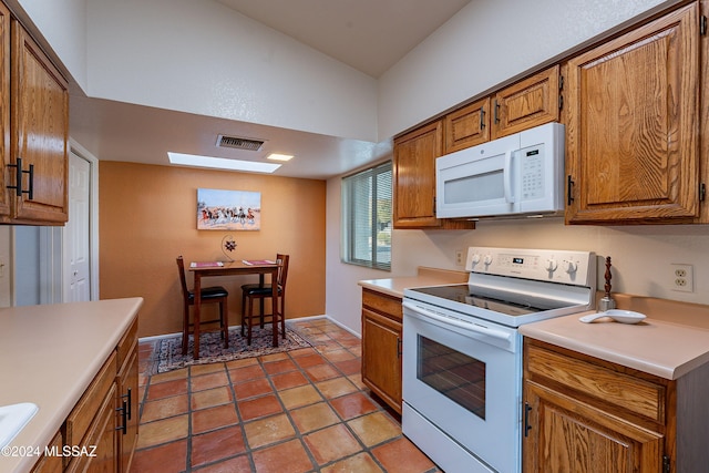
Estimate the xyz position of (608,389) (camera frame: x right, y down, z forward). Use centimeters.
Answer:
(86, 52, 111)

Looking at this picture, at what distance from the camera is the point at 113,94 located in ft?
6.50

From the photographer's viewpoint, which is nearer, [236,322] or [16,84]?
[16,84]

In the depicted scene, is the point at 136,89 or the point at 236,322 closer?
the point at 136,89

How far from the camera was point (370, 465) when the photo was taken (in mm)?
1832

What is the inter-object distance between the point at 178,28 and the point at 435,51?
1734 millimetres

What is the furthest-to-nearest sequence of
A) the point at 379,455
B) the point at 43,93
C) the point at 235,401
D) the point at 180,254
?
the point at 180,254, the point at 235,401, the point at 379,455, the point at 43,93

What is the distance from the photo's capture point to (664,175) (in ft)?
4.07

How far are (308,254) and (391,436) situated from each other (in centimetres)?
301

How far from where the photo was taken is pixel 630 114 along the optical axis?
1.33 metres

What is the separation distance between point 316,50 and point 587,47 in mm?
1883

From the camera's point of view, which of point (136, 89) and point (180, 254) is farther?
point (180, 254)

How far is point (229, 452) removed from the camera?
193 cm

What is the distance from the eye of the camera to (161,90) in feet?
6.89

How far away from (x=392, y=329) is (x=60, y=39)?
7.89 feet

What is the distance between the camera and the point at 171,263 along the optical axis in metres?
3.95

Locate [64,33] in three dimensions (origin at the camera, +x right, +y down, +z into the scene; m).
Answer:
(-1.41, -0.99, 1.59)

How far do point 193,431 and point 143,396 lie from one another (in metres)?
0.75

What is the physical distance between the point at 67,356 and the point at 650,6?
8.04ft

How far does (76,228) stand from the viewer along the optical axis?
121 inches

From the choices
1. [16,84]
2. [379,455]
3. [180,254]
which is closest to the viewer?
[16,84]

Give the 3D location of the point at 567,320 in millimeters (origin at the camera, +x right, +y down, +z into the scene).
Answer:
(938, 370, 1441)

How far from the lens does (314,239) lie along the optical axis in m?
4.80
